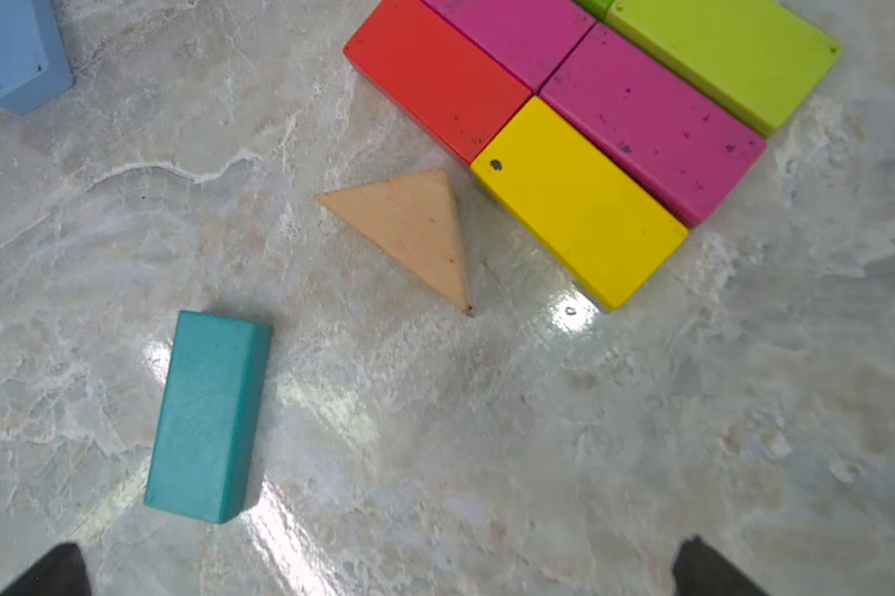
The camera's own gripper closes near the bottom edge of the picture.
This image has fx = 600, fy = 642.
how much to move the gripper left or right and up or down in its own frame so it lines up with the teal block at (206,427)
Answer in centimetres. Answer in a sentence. It's 6.2cm to the left and 5.2cm down in the gripper's frame.
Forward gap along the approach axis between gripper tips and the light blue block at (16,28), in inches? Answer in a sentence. The remaining forward travel before the fingers are even with the light blue block at (16,28) is 7.3in.
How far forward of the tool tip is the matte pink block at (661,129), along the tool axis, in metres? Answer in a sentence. The along-axis distance from the fingertips to the matte pink block at (661,129) works out to 0.111m.
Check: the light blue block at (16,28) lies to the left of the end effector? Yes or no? Yes
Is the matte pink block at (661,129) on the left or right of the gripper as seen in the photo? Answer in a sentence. Compared with the jaws, the matte pink block at (661,129) is off to the right.
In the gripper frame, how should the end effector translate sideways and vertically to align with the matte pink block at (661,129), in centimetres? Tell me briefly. You'd move 8.0cm to the right and 3.4cm up.
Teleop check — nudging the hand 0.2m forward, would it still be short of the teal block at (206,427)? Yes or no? No
